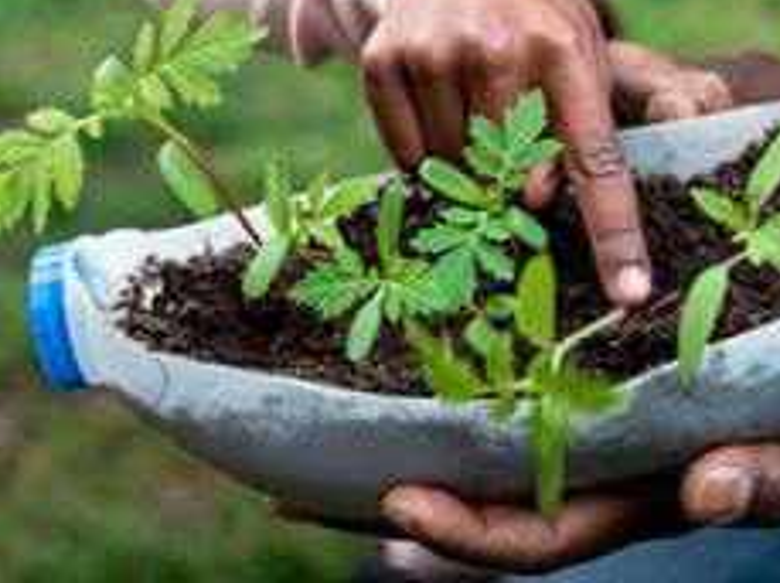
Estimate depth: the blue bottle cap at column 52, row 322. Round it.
approx. 0.93 metres
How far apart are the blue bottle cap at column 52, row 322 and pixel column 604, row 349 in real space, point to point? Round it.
approx. 0.15 metres
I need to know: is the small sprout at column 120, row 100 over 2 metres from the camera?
nope
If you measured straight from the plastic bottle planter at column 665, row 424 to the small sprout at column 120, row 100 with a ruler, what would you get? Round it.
approx. 0.16 metres
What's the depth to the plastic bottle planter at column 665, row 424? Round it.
approx. 0.87 metres
